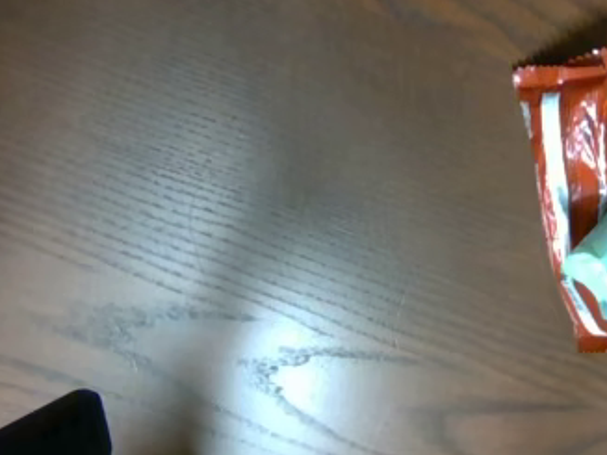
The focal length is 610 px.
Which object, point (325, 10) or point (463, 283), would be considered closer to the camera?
point (325, 10)

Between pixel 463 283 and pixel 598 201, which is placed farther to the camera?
pixel 463 283

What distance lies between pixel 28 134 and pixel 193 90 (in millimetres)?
87

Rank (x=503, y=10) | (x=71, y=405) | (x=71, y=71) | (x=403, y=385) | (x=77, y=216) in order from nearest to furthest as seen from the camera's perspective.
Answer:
(x=71, y=405) < (x=503, y=10) < (x=71, y=71) < (x=77, y=216) < (x=403, y=385)

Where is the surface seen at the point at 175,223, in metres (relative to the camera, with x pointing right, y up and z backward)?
(-0.068, 0.002, -0.340)

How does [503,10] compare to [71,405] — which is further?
[503,10]

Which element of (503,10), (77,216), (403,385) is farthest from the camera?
(403,385)

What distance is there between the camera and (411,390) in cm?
37.3

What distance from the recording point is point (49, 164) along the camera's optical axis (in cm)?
33.1

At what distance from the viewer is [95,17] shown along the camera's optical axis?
30.2 centimetres

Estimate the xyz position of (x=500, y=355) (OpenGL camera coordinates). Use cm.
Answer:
(12.2, -7.9, -36.1)

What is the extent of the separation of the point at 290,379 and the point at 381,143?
15.6cm

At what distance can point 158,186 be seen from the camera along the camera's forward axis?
332mm

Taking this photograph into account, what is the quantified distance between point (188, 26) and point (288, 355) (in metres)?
0.19

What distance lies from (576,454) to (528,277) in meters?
0.14

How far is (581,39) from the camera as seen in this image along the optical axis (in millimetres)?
289

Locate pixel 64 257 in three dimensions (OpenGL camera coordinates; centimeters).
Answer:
(-12.8, -1.6, -35.1)

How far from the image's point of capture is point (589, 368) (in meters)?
0.36

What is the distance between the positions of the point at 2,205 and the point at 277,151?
0.482 ft

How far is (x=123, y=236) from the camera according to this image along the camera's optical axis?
0.34 m

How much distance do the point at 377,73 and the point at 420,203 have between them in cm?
7.4

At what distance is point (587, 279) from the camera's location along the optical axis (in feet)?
0.95

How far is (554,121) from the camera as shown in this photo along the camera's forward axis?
292 mm
